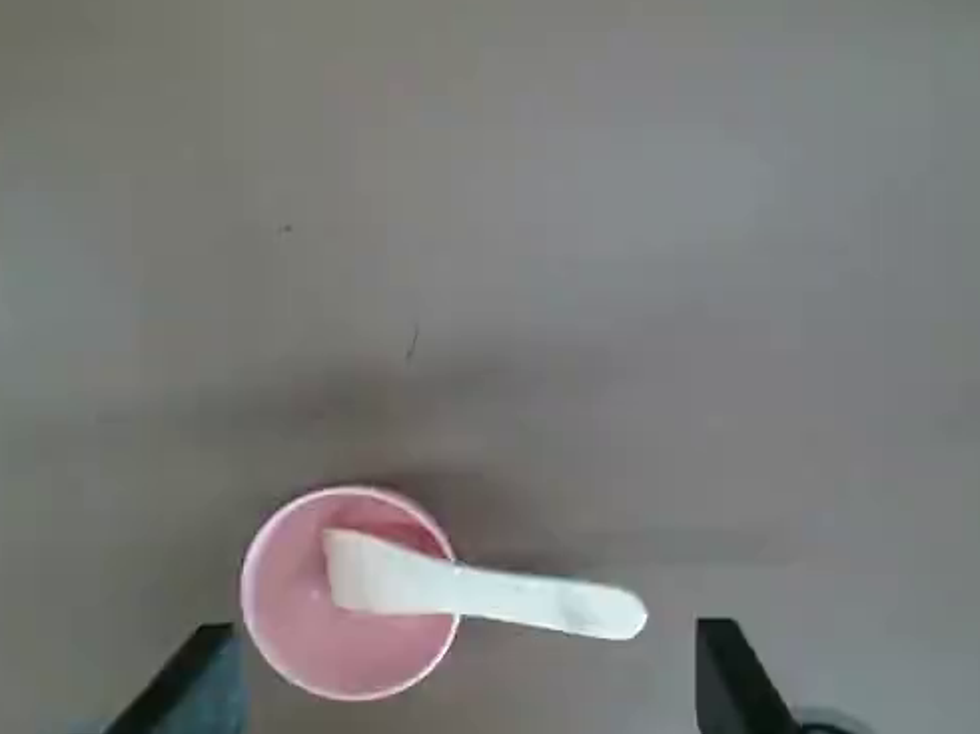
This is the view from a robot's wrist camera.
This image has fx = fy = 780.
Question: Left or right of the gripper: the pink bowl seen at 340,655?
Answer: Left

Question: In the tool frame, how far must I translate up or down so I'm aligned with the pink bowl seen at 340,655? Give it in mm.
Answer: Down by 150 millimetres

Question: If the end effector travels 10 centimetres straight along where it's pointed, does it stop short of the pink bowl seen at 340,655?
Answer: Yep

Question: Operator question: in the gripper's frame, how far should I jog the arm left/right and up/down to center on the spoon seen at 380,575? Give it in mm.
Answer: Left by 72 millimetres, down by 106 millimetres

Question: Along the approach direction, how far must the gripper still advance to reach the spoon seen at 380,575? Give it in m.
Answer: 0.278 metres

